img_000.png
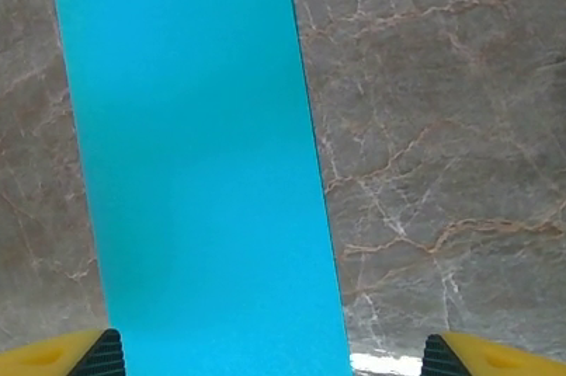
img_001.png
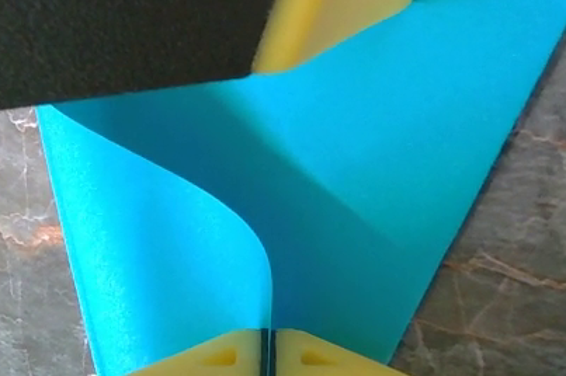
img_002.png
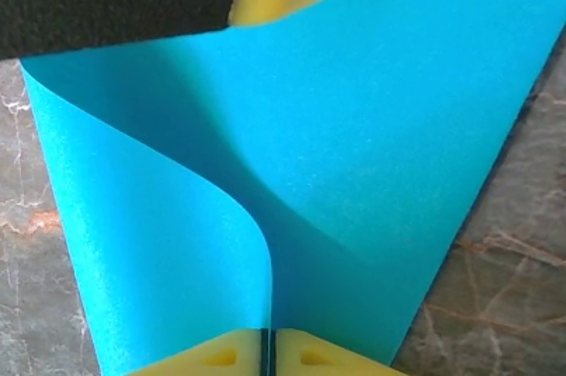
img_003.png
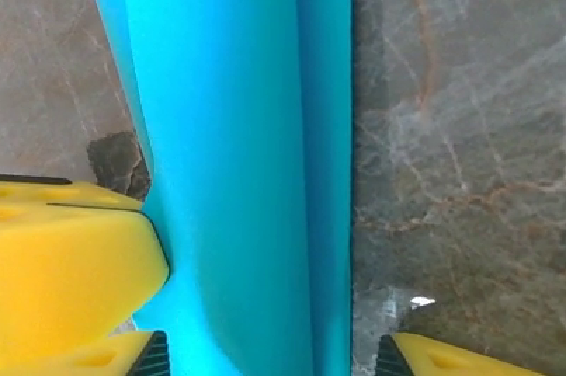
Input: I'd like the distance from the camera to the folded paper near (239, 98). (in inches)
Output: 3.2 in
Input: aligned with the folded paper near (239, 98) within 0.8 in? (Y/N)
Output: N
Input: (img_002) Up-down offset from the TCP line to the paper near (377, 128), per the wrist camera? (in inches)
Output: up: 1.6 in
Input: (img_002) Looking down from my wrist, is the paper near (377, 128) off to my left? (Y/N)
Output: N
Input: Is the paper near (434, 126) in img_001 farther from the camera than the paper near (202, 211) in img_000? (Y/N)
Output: N
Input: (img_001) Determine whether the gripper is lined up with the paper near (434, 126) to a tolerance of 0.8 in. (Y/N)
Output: N
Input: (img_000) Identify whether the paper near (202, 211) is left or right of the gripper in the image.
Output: left
